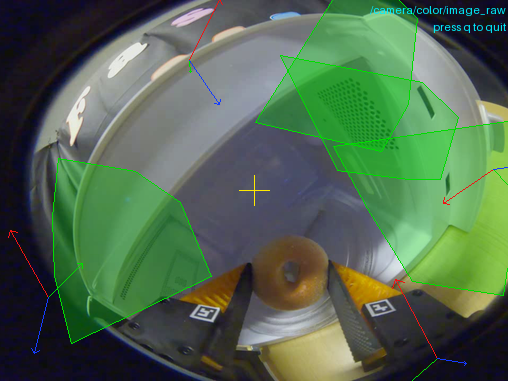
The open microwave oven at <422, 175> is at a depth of 6.9 centimeters.
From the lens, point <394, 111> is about 5.7 centimeters away.
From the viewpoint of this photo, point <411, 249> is 9.4 centimeters away.
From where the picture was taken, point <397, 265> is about 9.5 centimeters away.
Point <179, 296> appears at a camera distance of 17.0 centimeters.
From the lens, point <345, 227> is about 17.6 centimeters away.
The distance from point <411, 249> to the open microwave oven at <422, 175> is 8.4 centimeters.
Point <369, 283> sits 7.4 centimeters from the camera.
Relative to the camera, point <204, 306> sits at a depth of 6.5 centimeters.
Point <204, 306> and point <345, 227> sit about 17.7 centimeters from each other.
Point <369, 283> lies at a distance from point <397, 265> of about 5.8 centimeters.
